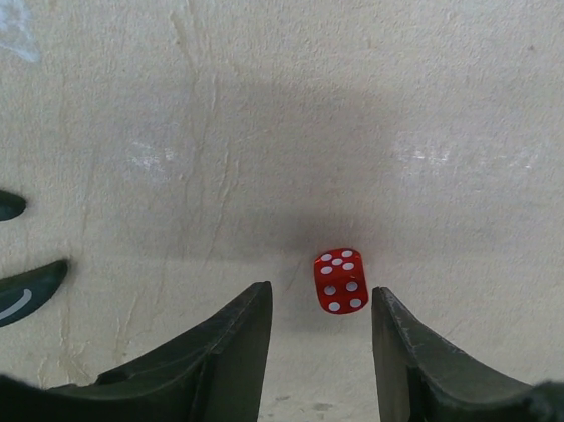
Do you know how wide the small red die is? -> Roughly 0.6 inches.
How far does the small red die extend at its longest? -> Roughly 0.9 inches.
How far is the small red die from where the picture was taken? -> Roughly 6.0 inches.
